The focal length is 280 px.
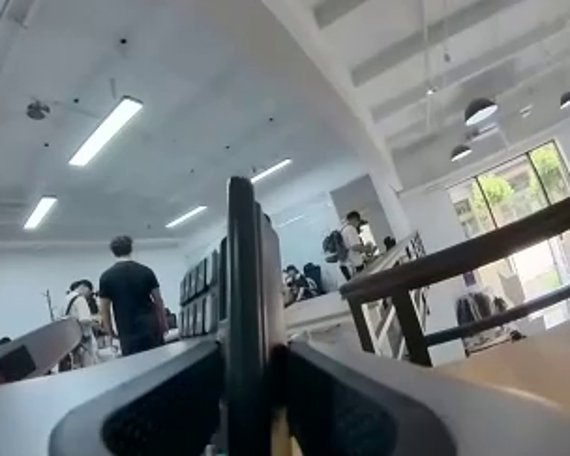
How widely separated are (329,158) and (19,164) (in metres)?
6.061

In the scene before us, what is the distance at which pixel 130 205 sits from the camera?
6.281 metres

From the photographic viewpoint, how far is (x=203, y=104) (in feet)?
13.021

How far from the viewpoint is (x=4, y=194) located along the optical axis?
3.748 meters

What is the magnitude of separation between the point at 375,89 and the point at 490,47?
99.82 inches

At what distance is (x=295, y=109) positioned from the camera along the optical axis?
499.7cm

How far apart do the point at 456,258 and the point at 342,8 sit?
3.453m

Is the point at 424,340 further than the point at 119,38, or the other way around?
the point at 119,38

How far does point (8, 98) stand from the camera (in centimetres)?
220.1

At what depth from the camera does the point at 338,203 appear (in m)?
6.567

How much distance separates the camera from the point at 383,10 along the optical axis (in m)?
3.179

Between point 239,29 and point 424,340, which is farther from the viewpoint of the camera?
point 239,29

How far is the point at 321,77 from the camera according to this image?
1.684 meters

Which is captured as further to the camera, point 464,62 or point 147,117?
point 464,62

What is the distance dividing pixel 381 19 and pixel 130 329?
502.5 cm

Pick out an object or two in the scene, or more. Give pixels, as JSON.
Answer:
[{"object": "calculator", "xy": [246, 291]}]

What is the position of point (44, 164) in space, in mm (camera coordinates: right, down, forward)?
(-3913, -993, 3602)

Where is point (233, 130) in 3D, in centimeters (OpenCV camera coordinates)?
(-93.9, -181.0, 500.1)
